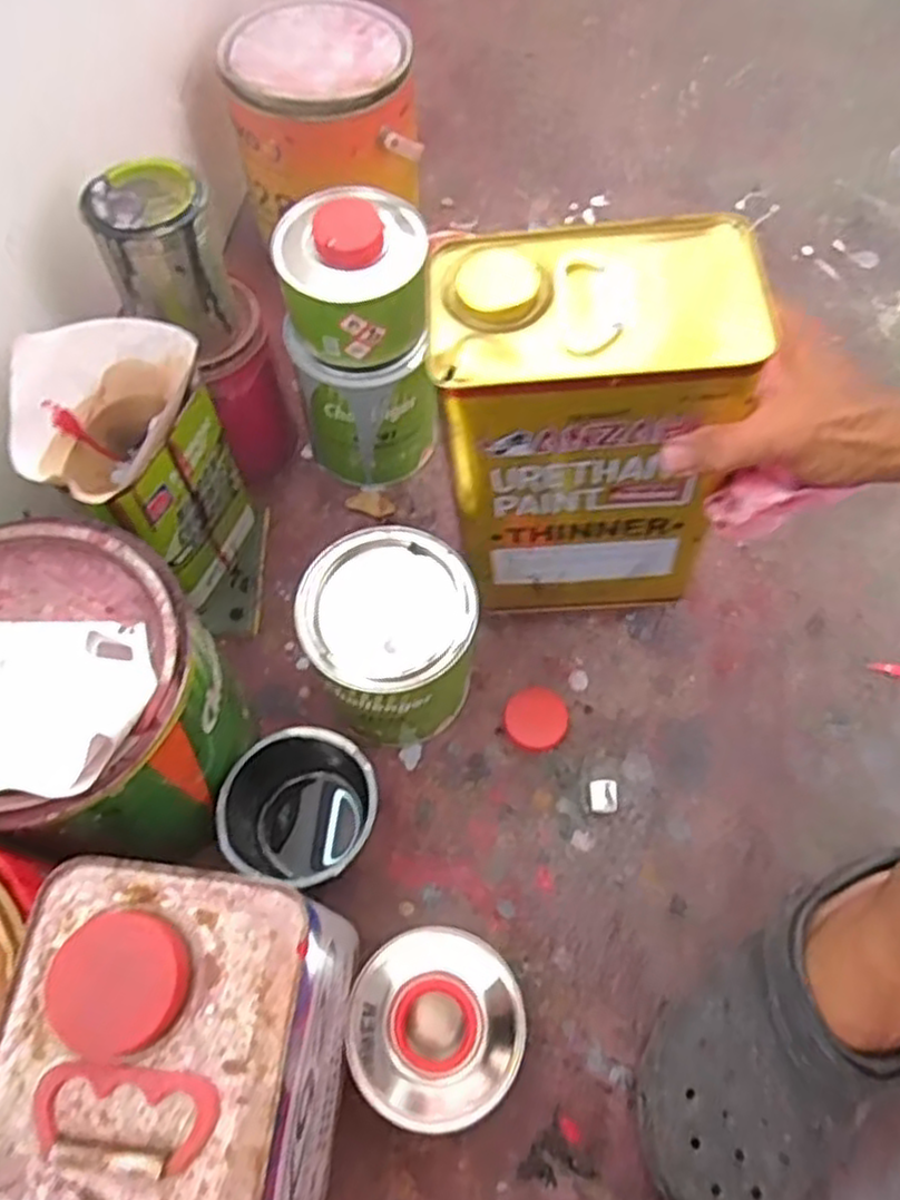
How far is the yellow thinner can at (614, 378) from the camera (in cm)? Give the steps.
Edge pixels: (599, 223), (599, 608)
Physical size ≈ 24.2 cm
Size in the image = 608 − 223 = 385 px
Focal length ≈ 800 px
Depth = focal length × physical size ÷ size in the image = 800 × 24.2 ÷ 385 = 50.3 cm
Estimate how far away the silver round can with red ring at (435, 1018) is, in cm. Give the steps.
Edge pixels: (435, 925), (435, 1136)
Physical size ≈ 12.4 cm
Size in the image = 1136 − 925 = 211 px
Depth = focal length × physical size ÷ size in the image = 800 × 12.4 ÷ 211 = 47.0 cm
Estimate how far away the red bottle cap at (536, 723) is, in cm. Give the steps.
Edge pixels: (503, 719), (569, 719)
Physical size ≈ 4.8 cm
Size in the image = 569 − 503 = 66 px
Depth = focal length × physical size ÷ size in the image = 800 × 4.8 ÷ 66 = 58.2 cm
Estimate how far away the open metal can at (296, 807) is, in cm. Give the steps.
Edge pixels: (300, 727), (300, 890)
Physical size ≈ 10.7 cm
Size in the image = 890 − 727 = 163 px
Depth = focal length × physical size ÷ size in the image = 800 × 10.7 ÷ 163 = 52.5 cm
